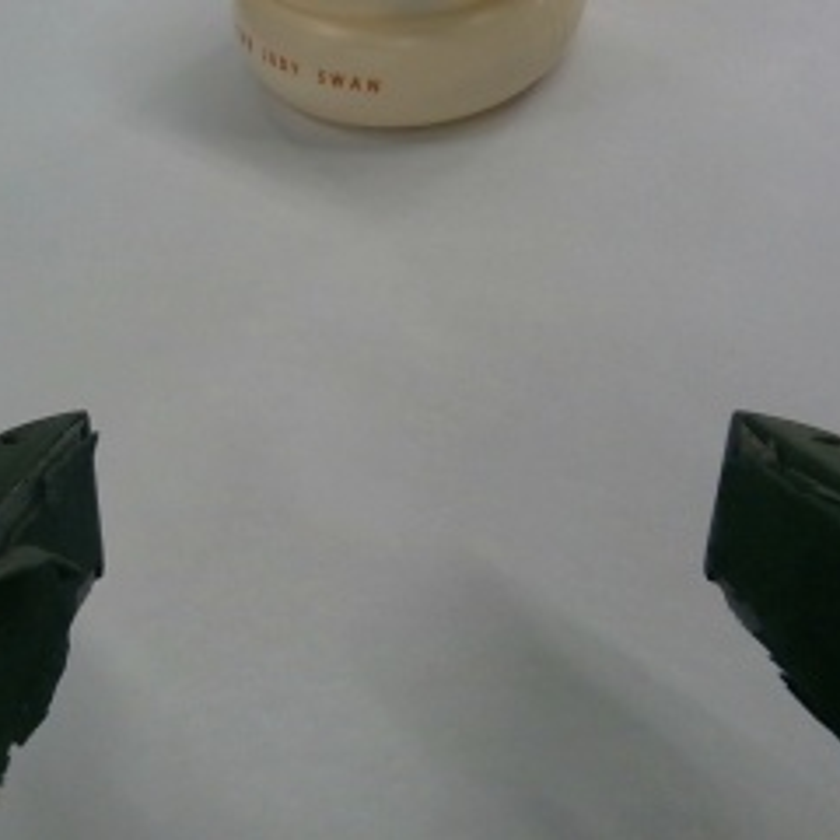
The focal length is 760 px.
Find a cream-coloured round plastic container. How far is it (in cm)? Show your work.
Location: (376, 61)
Edge pixels: (253, 63), (551, 63)
Size in pixels = 551 - 253 = 298 px
Actual size: about 8.1 cm
Depth = focal length * actual size / size in pixels = 760 * 8.1 / 298 = 20.7 cm
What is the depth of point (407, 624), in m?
0.137
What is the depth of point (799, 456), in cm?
8.1
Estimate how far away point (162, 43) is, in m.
0.261
